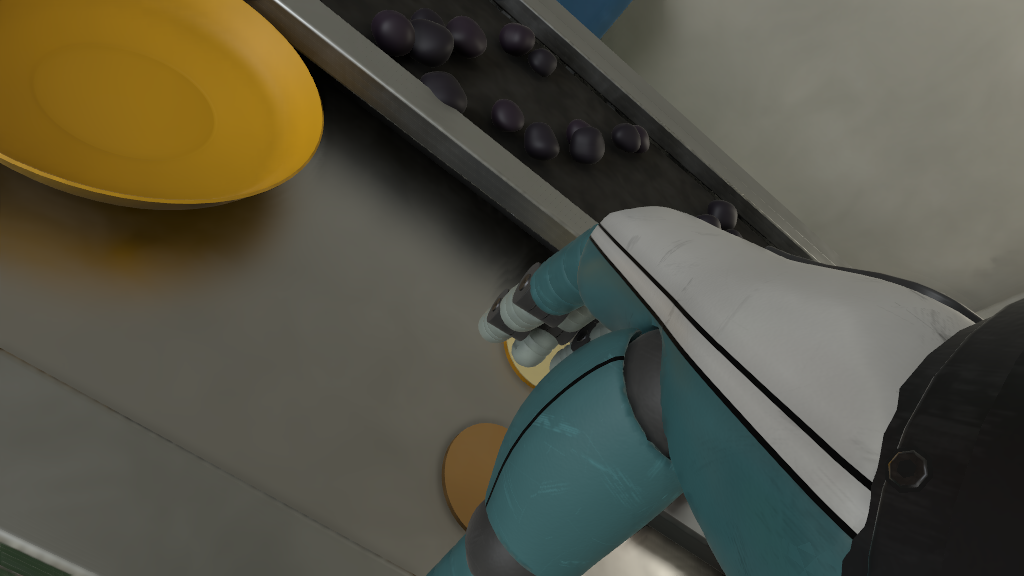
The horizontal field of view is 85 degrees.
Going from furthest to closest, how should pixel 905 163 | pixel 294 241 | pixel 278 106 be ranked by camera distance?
pixel 905 163, pixel 278 106, pixel 294 241

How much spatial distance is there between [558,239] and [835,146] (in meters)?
2.331

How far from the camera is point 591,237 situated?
136 mm

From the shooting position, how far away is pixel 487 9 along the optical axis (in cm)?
87.9

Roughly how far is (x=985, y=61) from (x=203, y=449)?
2.809 m

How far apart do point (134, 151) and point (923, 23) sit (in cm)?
260.7

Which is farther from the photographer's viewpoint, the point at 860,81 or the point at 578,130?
the point at 860,81

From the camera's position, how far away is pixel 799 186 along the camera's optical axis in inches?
102.14

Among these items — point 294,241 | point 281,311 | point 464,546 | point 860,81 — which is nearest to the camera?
point 464,546

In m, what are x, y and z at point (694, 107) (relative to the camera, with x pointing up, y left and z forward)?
(0.800, -0.809, 2.483)

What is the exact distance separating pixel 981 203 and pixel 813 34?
109.7cm

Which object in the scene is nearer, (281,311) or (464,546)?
(464,546)

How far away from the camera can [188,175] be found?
0.442m

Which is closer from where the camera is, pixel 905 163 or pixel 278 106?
pixel 278 106

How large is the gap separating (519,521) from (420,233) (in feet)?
1.639

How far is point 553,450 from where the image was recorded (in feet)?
0.301

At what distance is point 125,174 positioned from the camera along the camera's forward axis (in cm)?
41.2

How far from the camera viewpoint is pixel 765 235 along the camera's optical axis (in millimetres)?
1051

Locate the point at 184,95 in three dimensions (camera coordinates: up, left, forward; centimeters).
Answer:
(16.8, 28.5, 48.8)

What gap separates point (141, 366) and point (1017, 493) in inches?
16.82

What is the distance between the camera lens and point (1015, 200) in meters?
2.399

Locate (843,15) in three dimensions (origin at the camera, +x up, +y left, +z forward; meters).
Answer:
(1.034, -1.258, 2.127)

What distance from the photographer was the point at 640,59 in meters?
2.410
